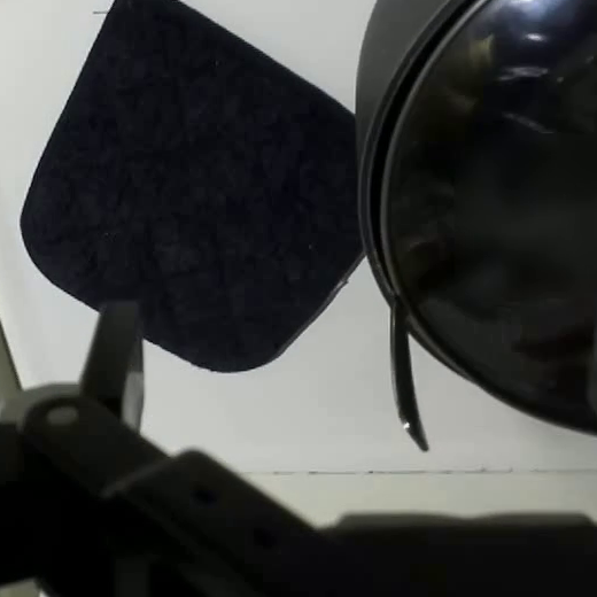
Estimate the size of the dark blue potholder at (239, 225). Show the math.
Real size ≈ 16.1 cm
Opposite edges: (69, 98), (334, 296)
Size in the image = √((334 − 69)² + (296 − 98)²) = 331 px
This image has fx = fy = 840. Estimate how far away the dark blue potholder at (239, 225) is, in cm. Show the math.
Distance = focal length × real size ÷ size in the image = 840 × 16.1 ÷ 331 = 40.9 cm
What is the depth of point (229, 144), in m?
0.385
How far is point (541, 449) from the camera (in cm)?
46.9
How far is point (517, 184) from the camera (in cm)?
25.2
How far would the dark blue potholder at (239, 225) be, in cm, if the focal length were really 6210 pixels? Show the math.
Distance = focal length × real size ÷ size in the image = 6210 × 16.1 ÷ 331 = 302.1 cm
